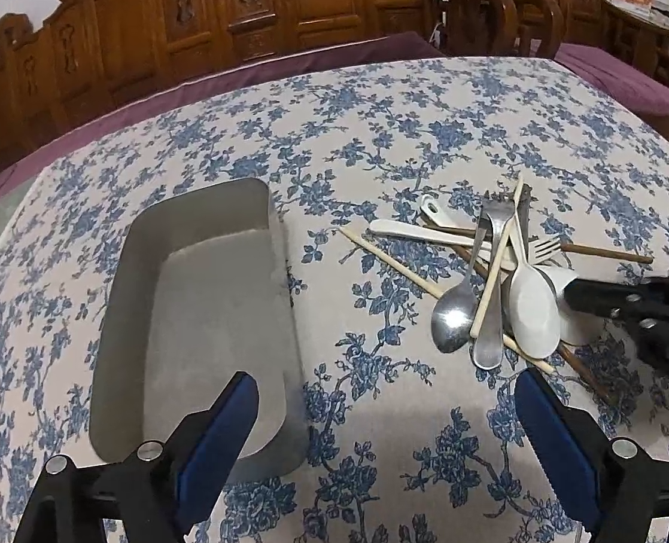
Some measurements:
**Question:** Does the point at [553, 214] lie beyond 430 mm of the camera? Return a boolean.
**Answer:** False

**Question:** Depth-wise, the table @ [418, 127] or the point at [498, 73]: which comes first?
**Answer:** The table @ [418, 127].

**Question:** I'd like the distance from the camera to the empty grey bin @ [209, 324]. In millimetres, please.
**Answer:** 258 mm.

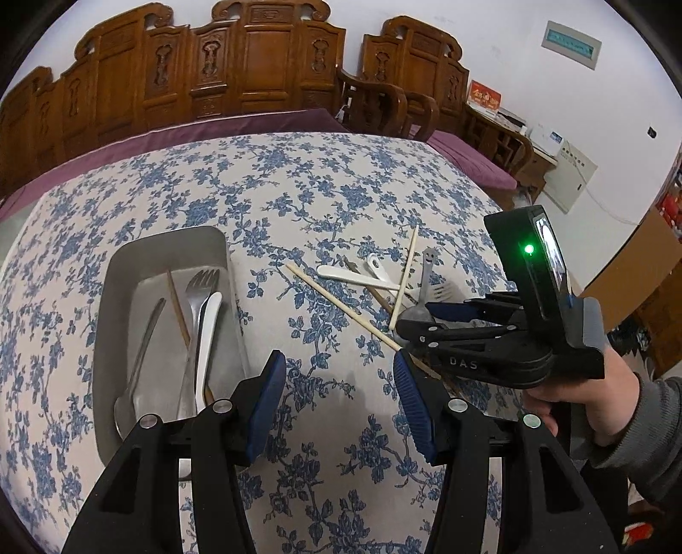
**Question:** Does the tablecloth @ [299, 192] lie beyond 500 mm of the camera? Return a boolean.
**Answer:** False

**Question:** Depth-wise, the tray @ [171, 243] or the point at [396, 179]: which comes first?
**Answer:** The tray @ [171, 243].

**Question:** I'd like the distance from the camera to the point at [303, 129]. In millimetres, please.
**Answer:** 825 mm.

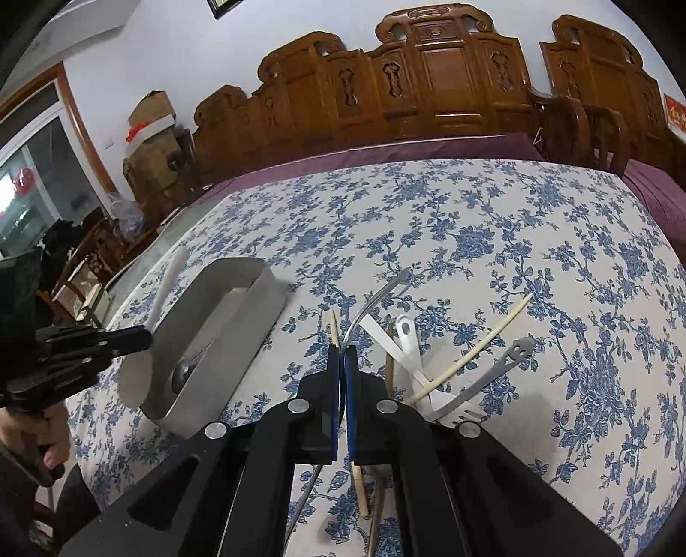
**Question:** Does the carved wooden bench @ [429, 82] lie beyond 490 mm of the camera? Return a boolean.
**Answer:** True

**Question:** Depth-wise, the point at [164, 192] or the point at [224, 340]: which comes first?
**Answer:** The point at [224, 340].

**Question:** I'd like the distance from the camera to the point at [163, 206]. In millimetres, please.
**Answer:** 1488 mm.

